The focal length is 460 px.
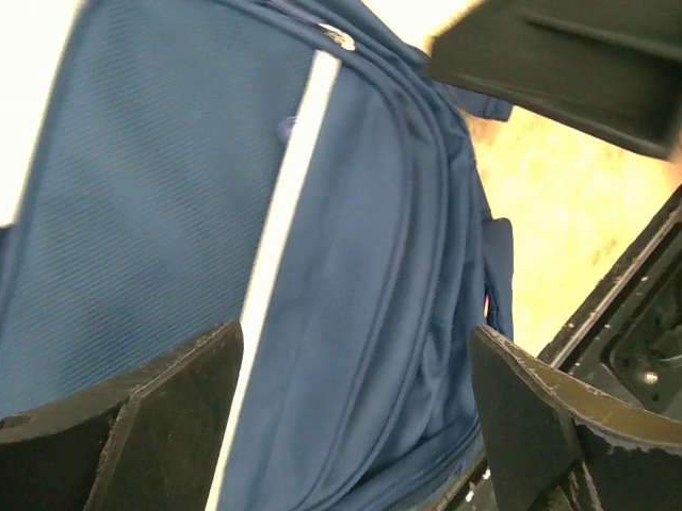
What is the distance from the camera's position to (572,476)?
6.9cm

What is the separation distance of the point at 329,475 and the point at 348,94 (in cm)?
19.5

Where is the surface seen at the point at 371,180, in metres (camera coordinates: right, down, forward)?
(0.016, -0.038, 0.234)

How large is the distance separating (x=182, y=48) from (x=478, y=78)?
5.35 inches

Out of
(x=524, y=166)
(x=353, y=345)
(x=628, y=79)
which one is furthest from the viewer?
(x=524, y=166)

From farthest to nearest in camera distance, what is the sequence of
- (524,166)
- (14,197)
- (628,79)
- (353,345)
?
1. (524,166)
2. (353,345)
3. (14,197)
4. (628,79)

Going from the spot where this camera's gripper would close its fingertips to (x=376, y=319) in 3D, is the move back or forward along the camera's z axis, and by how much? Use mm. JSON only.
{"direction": "forward", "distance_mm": 92}

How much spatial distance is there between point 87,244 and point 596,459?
8.15 inches

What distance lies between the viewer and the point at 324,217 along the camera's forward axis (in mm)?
232

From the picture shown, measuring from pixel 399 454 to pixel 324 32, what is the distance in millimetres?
226

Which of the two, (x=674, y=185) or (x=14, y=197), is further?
(x=674, y=185)

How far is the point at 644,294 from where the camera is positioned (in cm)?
32.9

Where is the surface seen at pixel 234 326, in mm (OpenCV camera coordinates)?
(-33, 22, 146)

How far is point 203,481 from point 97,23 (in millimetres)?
190

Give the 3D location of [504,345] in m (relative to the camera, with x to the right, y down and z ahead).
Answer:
(0.043, 0.024, 0.117)

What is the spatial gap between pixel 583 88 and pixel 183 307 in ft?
0.603

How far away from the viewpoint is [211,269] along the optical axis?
0.723 ft

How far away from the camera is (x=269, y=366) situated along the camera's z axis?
0.229 metres

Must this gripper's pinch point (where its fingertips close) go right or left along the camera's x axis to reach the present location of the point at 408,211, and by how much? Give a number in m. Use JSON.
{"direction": "right", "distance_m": 0.030}

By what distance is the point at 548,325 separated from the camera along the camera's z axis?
0.320 metres

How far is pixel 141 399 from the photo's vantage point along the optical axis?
0.088 metres

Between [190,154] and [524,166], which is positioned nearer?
[190,154]

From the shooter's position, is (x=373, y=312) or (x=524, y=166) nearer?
(x=373, y=312)

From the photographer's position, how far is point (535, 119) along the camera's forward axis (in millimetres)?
309

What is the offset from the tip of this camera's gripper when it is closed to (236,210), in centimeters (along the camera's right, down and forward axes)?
(-5.3, -4.6, 7.2)

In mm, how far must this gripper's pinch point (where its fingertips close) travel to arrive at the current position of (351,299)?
92

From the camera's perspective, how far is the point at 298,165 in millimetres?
225
